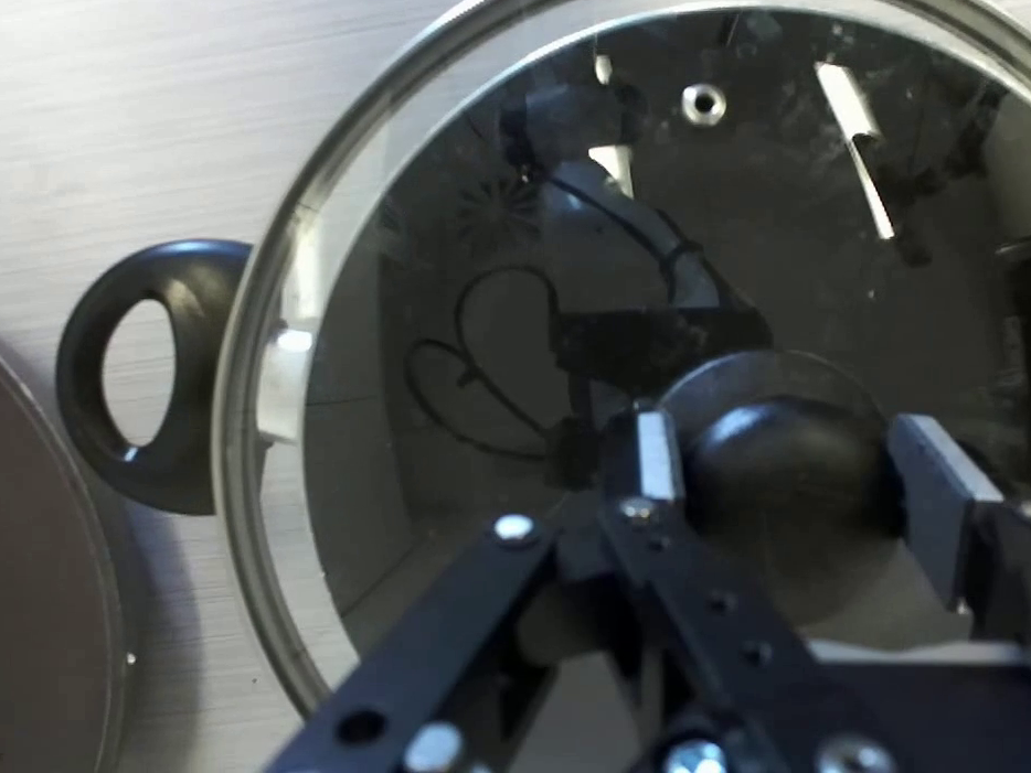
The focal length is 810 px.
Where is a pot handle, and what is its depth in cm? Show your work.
Pixel: (195, 343)
Endpoints: (126, 497), (162, 244)
Apparent size = sqrt((162 - 126)^2 + (497 - 244)^2) = 256 px
Real size: about 7.5 cm
Distance from the camera = focal length * real size / apparent size = 810 * 7.5 / 256 = 23.7 cm
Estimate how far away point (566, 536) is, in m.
0.125
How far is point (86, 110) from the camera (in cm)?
33.7
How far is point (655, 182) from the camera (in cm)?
20.2
